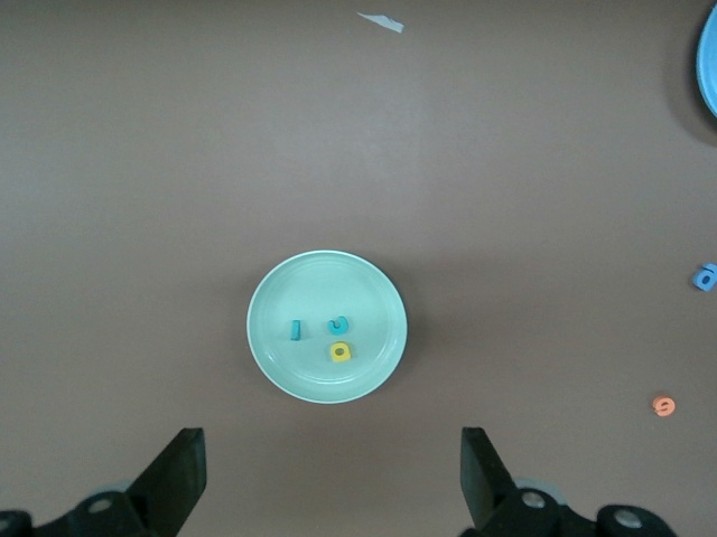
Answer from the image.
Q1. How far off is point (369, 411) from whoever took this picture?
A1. 22.9 inches from the camera.

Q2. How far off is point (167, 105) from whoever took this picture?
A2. 20.2 inches from the camera.

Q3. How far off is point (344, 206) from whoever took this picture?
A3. 21.1 inches from the camera.

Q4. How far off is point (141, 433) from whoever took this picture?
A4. 23.0 inches from the camera.

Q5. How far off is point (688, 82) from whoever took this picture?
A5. 20.1 inches from the camera.

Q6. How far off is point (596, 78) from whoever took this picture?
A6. 20.1 inches from the camera.

